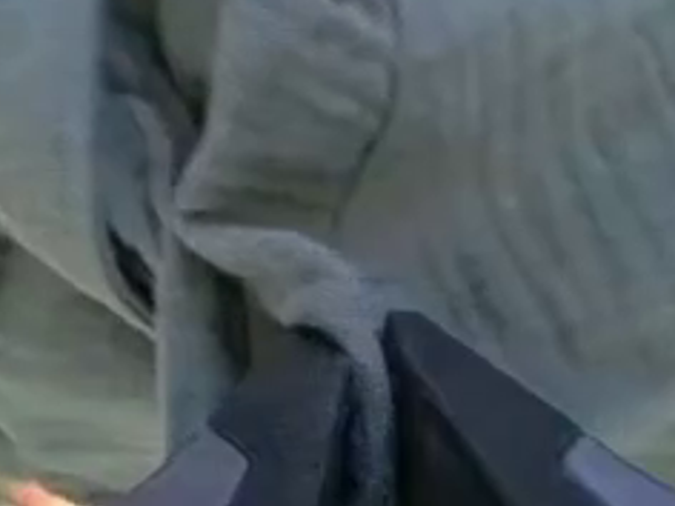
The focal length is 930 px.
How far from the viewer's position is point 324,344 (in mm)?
96

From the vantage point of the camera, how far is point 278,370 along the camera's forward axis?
0.293 ft

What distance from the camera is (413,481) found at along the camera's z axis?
9.3cm

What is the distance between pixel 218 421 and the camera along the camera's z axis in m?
0.078

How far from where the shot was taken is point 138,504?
0.064 m

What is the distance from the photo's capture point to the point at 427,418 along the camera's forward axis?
3.40 inches
